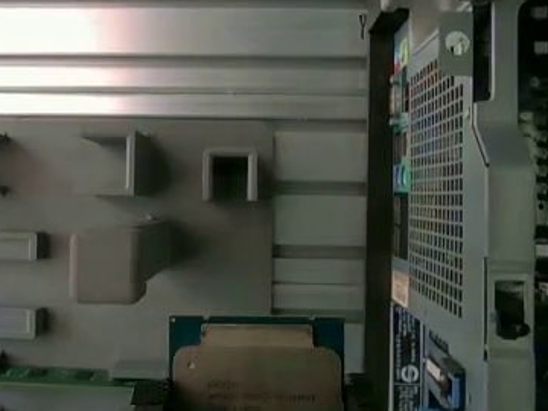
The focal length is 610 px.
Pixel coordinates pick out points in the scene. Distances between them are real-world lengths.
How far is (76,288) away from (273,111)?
19.0 cm

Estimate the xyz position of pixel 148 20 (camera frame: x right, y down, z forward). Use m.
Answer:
(-0.081, -0.120, 0.381)

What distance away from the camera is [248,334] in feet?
0.53

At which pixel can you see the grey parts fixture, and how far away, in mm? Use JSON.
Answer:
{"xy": [104, 254], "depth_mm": 236}

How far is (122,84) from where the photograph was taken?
38.1cm

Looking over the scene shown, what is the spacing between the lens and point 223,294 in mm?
378

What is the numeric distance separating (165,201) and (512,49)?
0.22 m

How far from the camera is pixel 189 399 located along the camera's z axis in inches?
6.04

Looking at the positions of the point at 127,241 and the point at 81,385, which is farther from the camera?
the point at 81,385

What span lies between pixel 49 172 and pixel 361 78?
20.7cm

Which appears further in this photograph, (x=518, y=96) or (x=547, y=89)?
(x=547, y=89)

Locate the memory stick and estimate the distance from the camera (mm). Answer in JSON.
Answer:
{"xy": [43, 372], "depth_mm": 366}

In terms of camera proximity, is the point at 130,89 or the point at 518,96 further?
the point at 130,89

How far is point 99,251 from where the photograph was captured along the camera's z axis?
0.774 feet

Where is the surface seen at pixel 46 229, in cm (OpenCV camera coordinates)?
(-14.4, 1.5, 37.4)

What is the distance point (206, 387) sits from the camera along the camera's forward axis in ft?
0.50

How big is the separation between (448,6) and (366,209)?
14.7cm

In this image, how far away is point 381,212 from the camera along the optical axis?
367 mm

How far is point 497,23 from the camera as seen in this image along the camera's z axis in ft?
0.75
